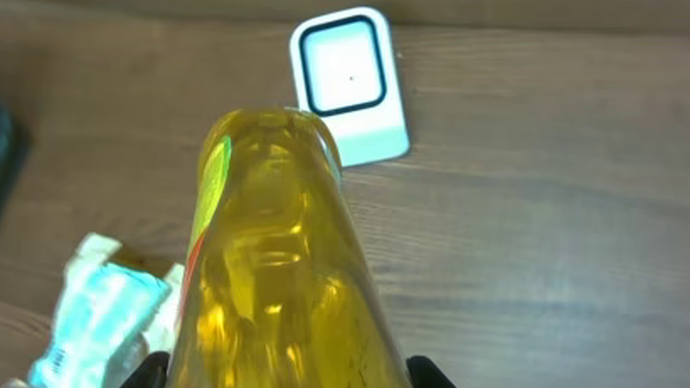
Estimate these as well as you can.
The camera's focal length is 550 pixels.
Please tell me whether the surface at (174, 143) or the surface at (502, 239) is farther from the camera. Return JSON.
Answer: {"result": "surface at (174, 143)"}
Tell which is farther away: the surface at (318, 84) or the surface at (674, 383). Return JSON.
Answer: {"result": "surface at (318, 84)"}
Say the depth of the surface at (461, 224). (in millimetres) Return JSON.
Answer: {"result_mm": 484}
What's the distance from my viewpoint to the surface at (636, 340) (millimetres)? Return JSON.
Answer: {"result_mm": 422}
